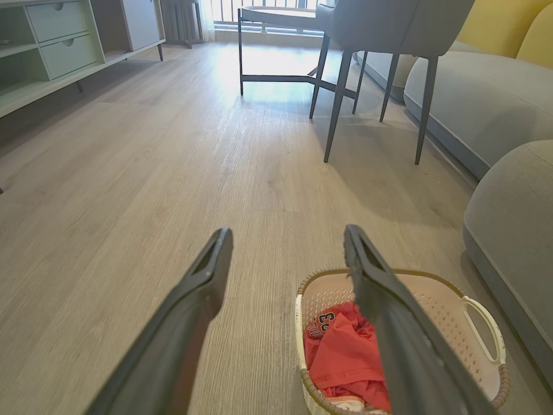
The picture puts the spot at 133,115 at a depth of 1.49 metres.
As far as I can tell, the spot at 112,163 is 1.11 metres from the camera.
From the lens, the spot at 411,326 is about 0.07 metres away.
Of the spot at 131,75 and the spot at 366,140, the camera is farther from the spot at 131,75.
